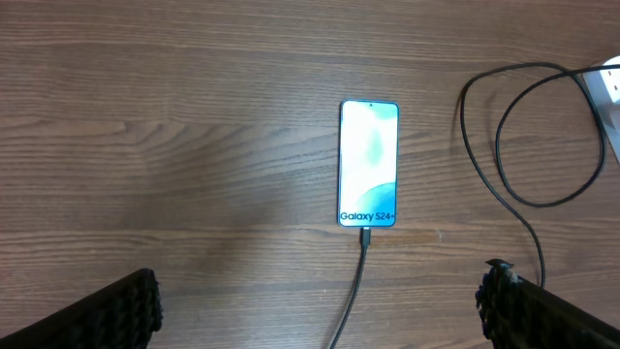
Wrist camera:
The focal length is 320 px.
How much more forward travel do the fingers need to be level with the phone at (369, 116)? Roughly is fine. Roughly 12 in.
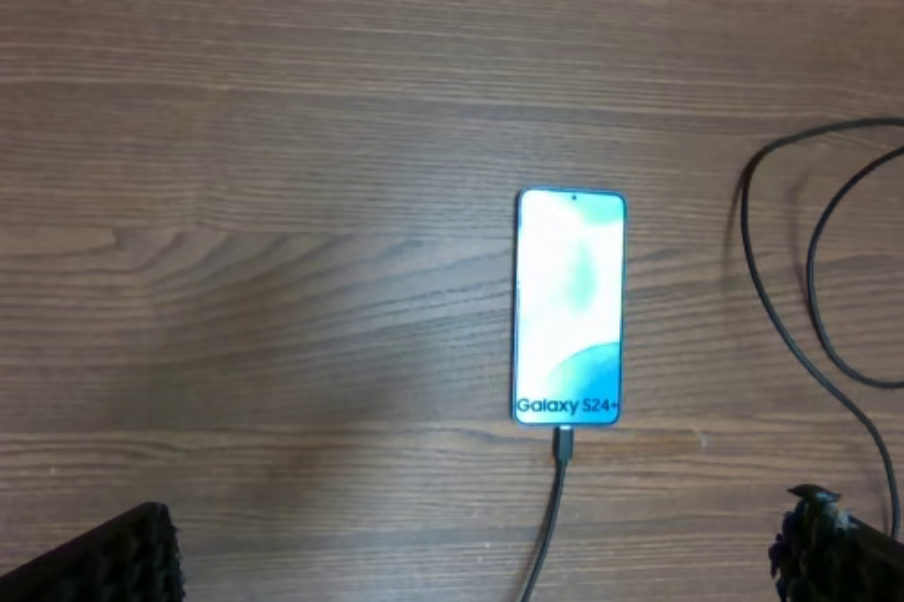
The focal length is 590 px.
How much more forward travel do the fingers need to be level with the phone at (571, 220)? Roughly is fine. Roughly 12 in.
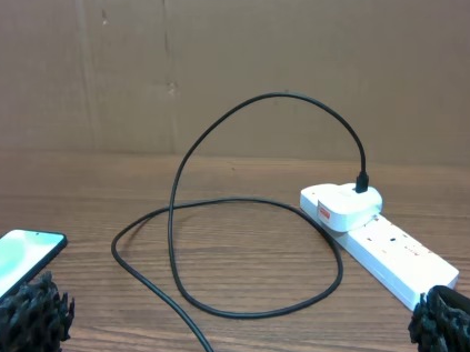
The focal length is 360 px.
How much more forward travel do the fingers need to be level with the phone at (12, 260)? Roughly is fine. Roughly 9 in.
